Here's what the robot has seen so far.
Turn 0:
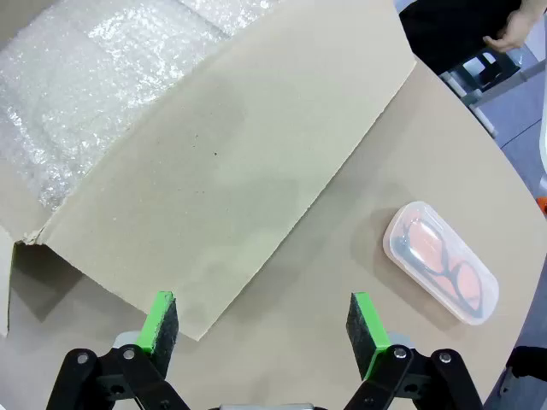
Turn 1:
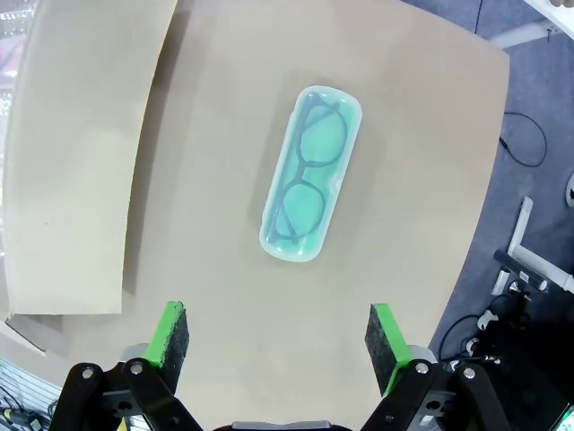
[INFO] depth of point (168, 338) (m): 0.106
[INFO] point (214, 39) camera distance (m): 0.267
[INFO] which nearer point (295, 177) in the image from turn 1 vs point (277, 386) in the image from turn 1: point (295, 177) in the image from turn 1
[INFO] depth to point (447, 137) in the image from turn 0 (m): 0.286
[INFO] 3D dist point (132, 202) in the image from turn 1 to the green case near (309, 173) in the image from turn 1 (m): 0.185
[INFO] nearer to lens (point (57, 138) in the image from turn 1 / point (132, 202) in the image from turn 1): point (57, 138) in the image from turn 1
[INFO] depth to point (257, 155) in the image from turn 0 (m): 0.189
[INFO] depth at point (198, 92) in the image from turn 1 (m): 0.282
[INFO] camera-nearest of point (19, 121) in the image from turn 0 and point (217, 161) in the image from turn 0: point (217, 161) in the image from turn 0
